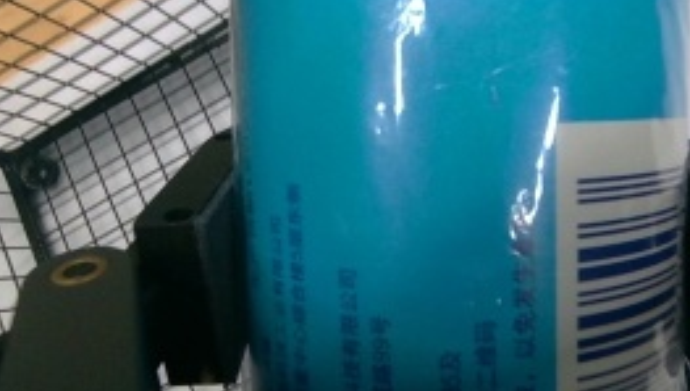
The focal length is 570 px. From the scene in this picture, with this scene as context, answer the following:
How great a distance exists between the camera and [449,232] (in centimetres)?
6.4

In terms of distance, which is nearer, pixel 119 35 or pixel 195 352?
pixel 195 352

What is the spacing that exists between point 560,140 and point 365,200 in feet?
0.077

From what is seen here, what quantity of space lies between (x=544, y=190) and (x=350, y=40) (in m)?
0.028

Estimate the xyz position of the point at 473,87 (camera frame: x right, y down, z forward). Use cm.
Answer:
(1.4, -1.2, 6.3)

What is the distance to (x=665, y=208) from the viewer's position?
70mm

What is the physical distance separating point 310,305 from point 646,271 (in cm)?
4.2

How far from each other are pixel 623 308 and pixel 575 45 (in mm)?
32

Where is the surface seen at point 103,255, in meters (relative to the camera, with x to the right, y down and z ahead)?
(-0.031, 0.008, 0.078)

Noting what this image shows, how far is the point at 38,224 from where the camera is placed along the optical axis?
10.05 inches

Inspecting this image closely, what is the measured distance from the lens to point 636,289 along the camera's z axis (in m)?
0.067

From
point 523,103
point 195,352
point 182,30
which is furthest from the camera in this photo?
point 182,30

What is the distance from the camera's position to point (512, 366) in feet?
0.212

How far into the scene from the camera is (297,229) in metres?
0.071

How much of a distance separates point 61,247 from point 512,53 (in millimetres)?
234

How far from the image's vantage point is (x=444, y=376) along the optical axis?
0.065 metres

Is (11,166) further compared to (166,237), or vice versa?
(11,166)

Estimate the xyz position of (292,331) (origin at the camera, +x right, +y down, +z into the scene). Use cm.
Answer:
(-0.6, 1.7, 7.3)

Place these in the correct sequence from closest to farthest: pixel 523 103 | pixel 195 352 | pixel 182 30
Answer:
pixel 523 103
pixel 195 352
pixel 182 30

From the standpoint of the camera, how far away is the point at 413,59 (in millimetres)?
63

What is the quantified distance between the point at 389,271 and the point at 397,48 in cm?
2.5

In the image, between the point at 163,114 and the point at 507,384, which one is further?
the point at 163,114

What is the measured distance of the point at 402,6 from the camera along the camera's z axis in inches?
2.48
